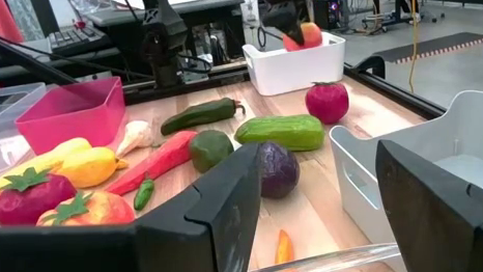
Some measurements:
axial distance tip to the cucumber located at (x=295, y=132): 0.301 metres
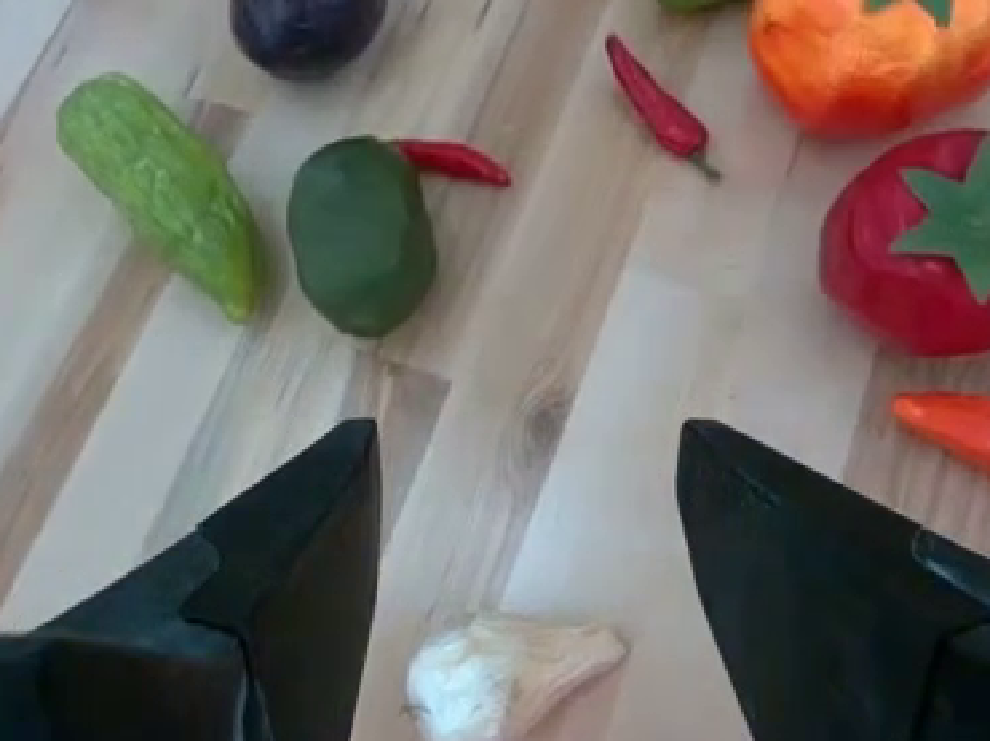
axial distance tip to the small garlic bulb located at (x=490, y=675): 0.095 metres
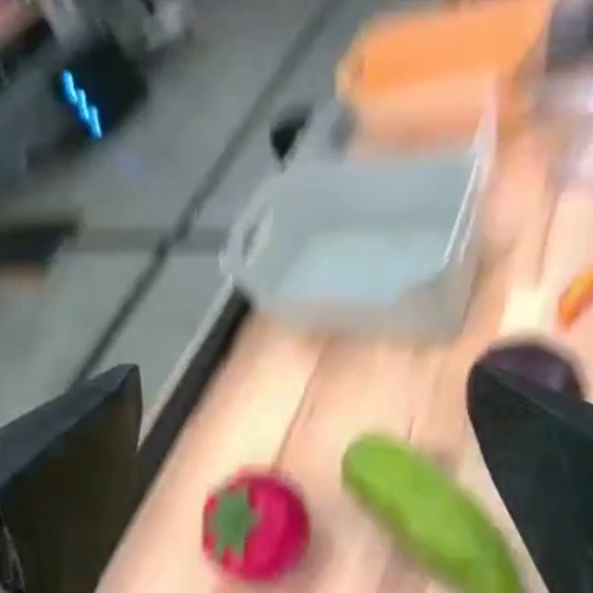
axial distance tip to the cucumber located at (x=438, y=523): 0.135 metres
